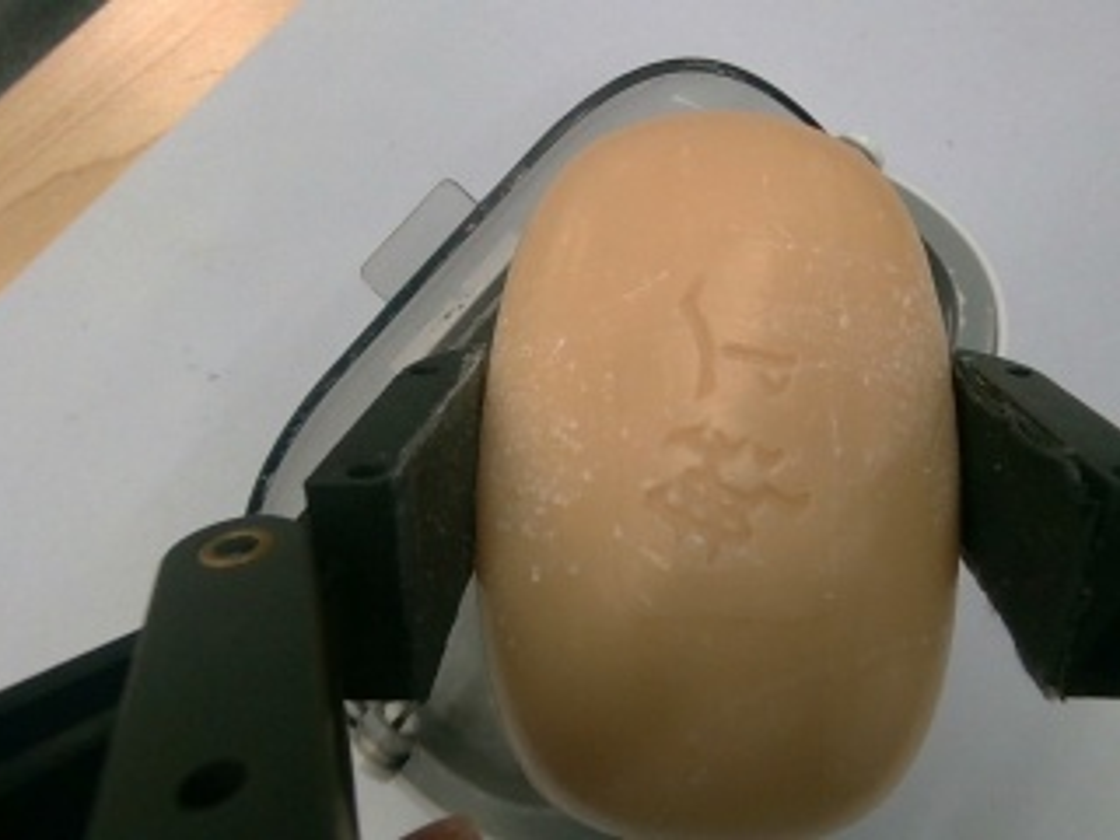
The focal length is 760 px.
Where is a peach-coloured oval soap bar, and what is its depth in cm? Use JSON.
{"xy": [719, 453], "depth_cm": 7.5}
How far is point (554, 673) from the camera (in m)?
0.077
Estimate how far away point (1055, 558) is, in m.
0.075
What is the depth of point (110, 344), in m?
0.176
